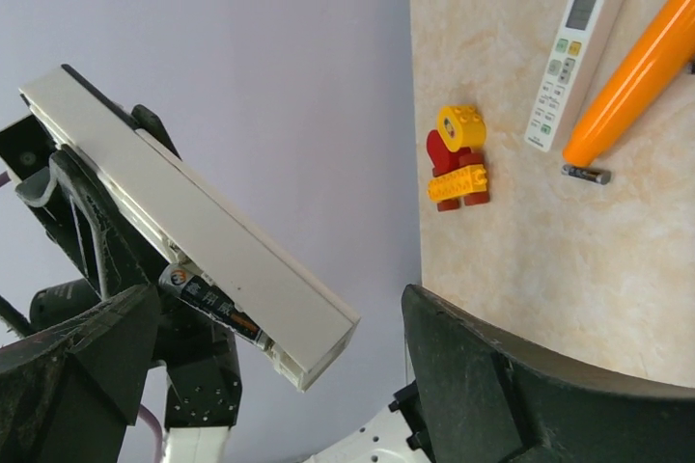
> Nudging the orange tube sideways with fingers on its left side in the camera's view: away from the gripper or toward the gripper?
Away from the gripper
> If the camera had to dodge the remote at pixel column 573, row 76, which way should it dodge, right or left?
Left
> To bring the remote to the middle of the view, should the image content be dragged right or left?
Left
